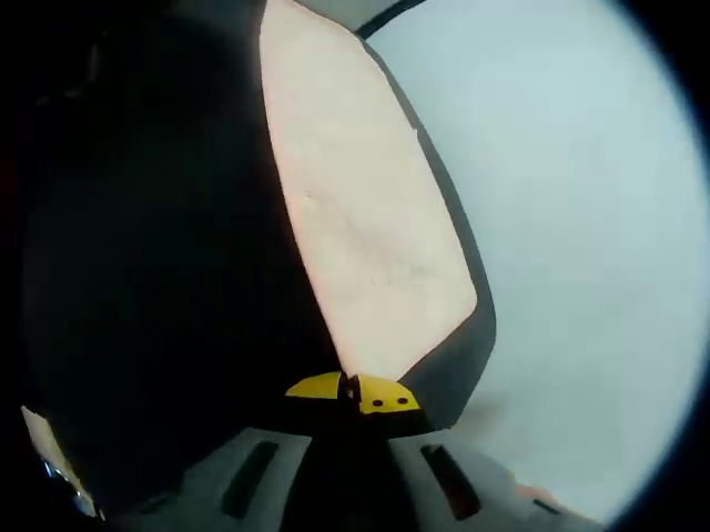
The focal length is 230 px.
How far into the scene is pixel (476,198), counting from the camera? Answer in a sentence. The camera is separated from pixel (476,198) by 526 mm.
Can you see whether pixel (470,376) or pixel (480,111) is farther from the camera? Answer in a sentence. Between pixel (480,111) and pixel (470,376), the one that lies farther from the camera is pixel (480,111).
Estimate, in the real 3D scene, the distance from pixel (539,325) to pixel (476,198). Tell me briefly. Straight-line distance, pixel (539,325) to pixel (476,198): 359 mm.
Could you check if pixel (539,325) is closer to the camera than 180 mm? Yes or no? No.
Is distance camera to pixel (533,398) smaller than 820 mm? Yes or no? Yes.
